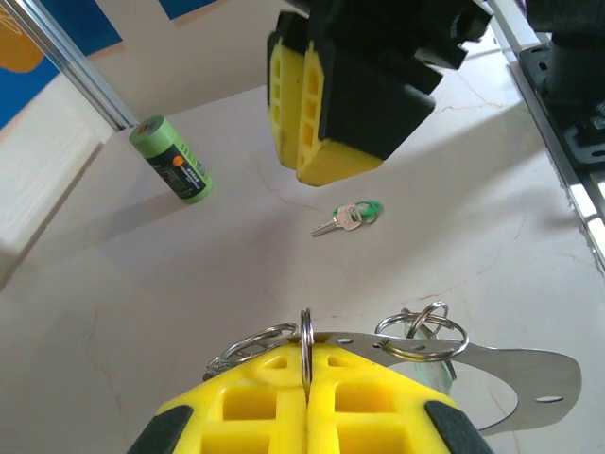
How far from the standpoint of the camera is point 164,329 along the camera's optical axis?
368 mm

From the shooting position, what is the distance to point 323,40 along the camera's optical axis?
5.62 inches

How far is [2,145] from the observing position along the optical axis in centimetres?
60.1

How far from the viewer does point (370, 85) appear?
0.487 feet

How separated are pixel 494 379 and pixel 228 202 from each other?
1.105 feet

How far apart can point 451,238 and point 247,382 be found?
0.905 feet

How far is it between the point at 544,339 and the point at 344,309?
0.14m

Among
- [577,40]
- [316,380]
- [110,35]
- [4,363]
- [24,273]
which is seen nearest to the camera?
[316,380]

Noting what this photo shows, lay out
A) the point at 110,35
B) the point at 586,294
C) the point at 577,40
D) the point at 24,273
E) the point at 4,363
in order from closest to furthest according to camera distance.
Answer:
the point at 586,294, the point at 577,40, the point at 4,363, the point at 24,273, the point at 110,35

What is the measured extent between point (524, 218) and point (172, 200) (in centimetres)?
41.8

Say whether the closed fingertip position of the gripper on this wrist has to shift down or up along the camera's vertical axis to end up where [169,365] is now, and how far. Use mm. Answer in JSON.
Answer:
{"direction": "down", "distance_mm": 92}

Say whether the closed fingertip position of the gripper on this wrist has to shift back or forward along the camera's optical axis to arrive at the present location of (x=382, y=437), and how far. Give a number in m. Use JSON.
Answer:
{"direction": "back", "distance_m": 0.034}

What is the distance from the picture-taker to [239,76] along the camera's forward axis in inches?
28.50

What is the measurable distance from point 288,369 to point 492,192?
0.31 meters

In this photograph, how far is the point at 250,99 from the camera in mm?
620

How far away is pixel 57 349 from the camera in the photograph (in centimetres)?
40.8

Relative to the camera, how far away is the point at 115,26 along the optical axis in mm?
678

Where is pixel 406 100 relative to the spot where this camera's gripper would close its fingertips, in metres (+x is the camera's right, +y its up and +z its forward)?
(0.042, 0.088, 0.064)

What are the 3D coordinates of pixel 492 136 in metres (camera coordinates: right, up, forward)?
(0.188, 0.089, 0.367)

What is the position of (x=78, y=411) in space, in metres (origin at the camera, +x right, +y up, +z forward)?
(-0.209, -0.173, 0.342)

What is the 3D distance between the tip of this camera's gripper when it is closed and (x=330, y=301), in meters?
0.23

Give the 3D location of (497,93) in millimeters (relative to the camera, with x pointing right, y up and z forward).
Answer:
(214, 146, 404)

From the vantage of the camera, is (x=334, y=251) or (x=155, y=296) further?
(x=155, y=296)

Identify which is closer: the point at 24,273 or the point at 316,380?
the point at 316,380

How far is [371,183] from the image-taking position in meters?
0.39

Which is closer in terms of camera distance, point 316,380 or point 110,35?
point 316,380

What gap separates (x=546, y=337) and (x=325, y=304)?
0.16m
